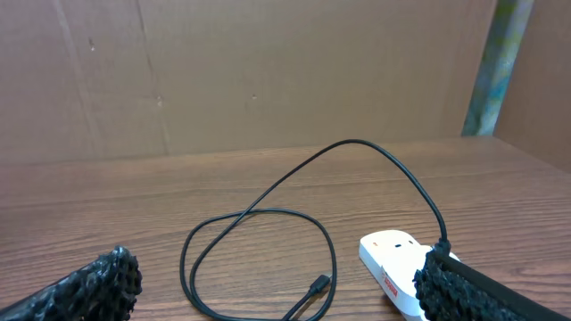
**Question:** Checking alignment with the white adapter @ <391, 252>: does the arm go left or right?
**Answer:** right

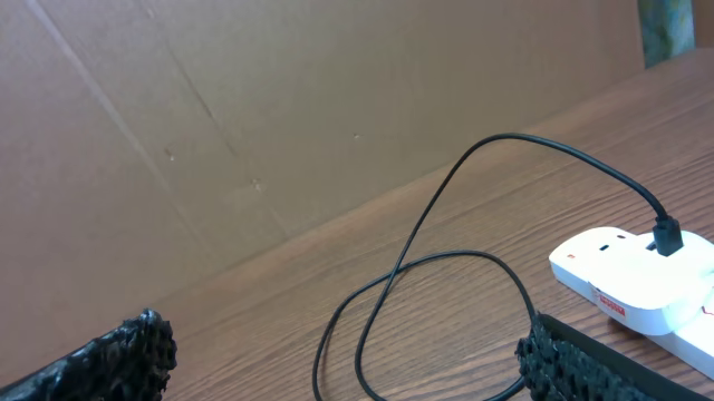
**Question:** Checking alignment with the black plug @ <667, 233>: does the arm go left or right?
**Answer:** right

